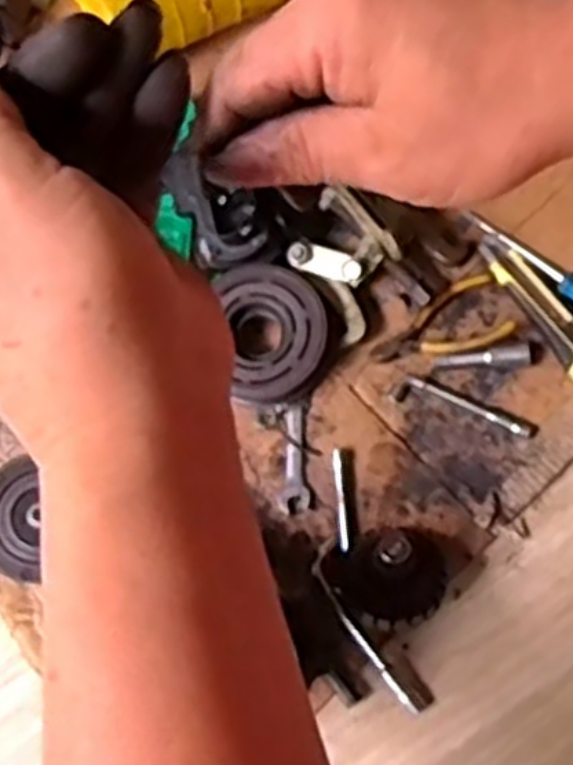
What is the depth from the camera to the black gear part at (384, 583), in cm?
74.4
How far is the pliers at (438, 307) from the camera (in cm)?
81.8
